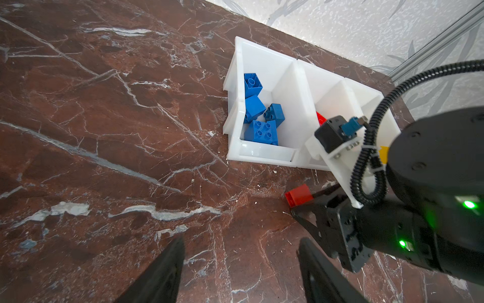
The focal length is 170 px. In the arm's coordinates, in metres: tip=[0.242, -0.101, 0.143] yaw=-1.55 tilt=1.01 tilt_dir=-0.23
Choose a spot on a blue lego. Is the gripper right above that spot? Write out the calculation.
Blue lego: pixel (274, 114)
Where the gripper would land: (197, 250)
Gap right in the picture ≈ 0.106 m
Gap up in the picture ≈ 0.195 m
Picture right, in the arm's axes = (cos(yaw), sin(yaw)) = (cos(-1.55), sin(-1.55)) = (0.021, -1.000)
Picture up, in the arm's axes = (-sin(yaw), cos(yaw)) = (1.000, 0.021)
Move = gap right × picture right + gap up × picture up = 0.106 × (0.021, -1.000) + 0.195 × (1.000, 0.021) = (0.197, -0.102) m
New position = tip + move = (0.242, -0.101) + (0.197, -0.102) = (0.439, -0.203) m
Distance to move = √(0.197² + (-0.102)²) = 0.222 m
Lined up (within 0.02 m)? 0.222 ≥ 0.02, so no
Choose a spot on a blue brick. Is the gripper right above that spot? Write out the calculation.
Blue brick: pixel (251, 80)
Where the gripper would land: (197, 250)
Gap right in the picture ≈ 0.058 m
Gap up in the picture ≈ 0.246 m
Picture right, in the arm's axes = (cos(yaw), sin(yaw)) = (cos(-1.55), sin(-1.55)) = (0.021, -1.000)
Picture up, in the arm's axes = (-sin(yaw), cos(yaw)) = (1.000, 0.021)
Move = gap right × picture right + gap up × picture up = 0.058 × (0.021, -1.000) + 0.246 × (1.000, 0.021) = (0.247, -0.053) m
New position = tip + move = (0.242, -0.101) + (0.247, -0.053) = (0.489, -0.154) m
Distance to move = √(0.247² + (-0.053)²) = 0.253 m
Lined up (within 0.02 m)? 0.253 ≥ 0.02, so no
